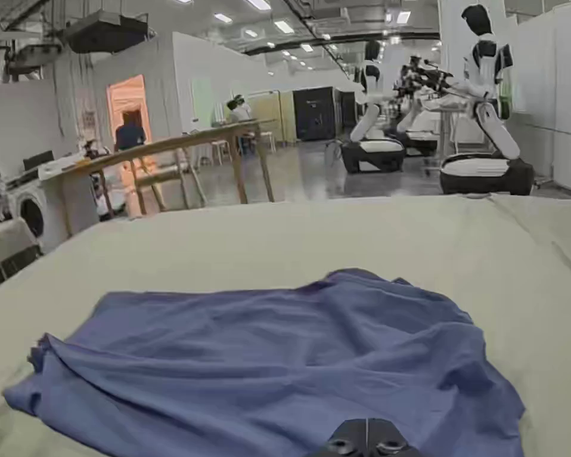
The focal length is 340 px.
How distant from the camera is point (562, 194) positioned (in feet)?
7.36

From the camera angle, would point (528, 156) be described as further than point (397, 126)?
No

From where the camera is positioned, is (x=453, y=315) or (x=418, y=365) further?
(x=453, y=315)

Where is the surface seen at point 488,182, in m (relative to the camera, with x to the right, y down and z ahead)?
(1.374, -0.364, 2.041)

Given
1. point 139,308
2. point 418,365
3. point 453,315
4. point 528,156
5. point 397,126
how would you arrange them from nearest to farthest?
point 418,365 → point 453,315 → point 139,308 → point 528,156 → point 397,126

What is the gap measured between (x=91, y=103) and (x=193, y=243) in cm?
810.0

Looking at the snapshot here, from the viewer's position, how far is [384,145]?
3589mm

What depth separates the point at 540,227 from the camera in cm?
63.0

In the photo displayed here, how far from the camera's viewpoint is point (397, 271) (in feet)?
1.80

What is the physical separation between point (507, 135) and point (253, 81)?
706.2 cm

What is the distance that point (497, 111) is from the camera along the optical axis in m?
2.03

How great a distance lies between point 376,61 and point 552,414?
3.92 m

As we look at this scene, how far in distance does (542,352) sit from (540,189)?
9.679 feet

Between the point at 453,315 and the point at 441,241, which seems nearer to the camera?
the point at 453,315

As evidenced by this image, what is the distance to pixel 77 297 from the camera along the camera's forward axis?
27.20 inches

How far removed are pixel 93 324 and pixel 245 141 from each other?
6.58 m

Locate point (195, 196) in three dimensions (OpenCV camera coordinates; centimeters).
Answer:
(-96.6, -34.9, 357.5)

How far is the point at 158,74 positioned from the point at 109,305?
736.1 cm

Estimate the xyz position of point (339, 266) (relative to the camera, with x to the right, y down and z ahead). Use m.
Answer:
(0.097, 0.068, 0.607)

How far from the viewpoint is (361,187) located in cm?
330.2

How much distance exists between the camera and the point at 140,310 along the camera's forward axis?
21.99 inches

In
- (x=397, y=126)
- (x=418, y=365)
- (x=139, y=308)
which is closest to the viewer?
(x=418, y=365)

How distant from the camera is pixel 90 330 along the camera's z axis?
0.53m
